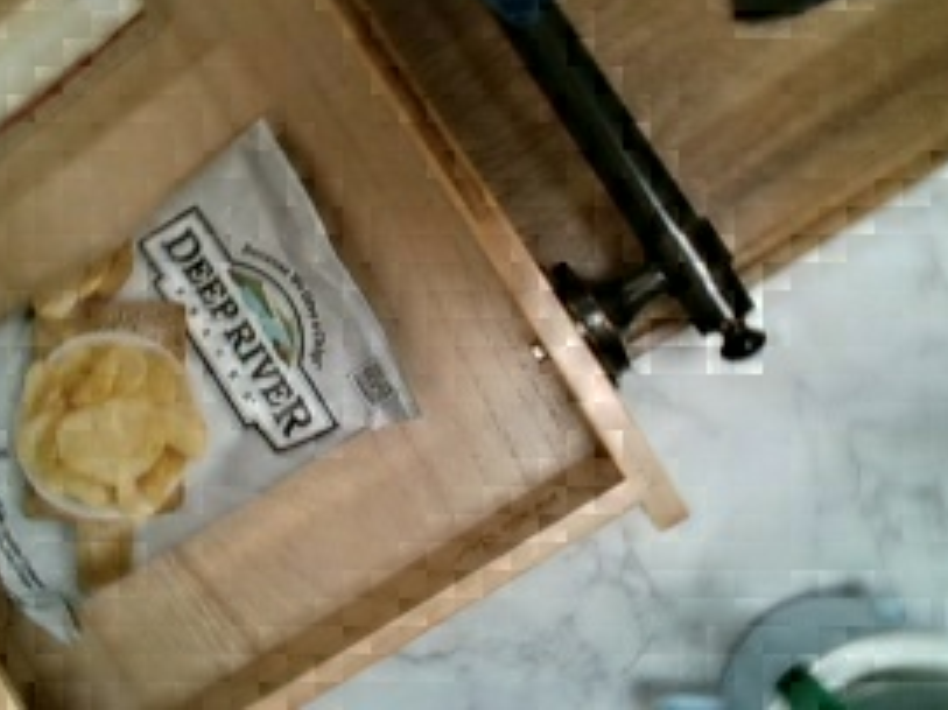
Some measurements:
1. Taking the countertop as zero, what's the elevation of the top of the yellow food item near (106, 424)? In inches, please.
about 3.0 in
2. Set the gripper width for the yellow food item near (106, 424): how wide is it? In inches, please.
about 2.6 in
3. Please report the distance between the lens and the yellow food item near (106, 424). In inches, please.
about 15.6 in
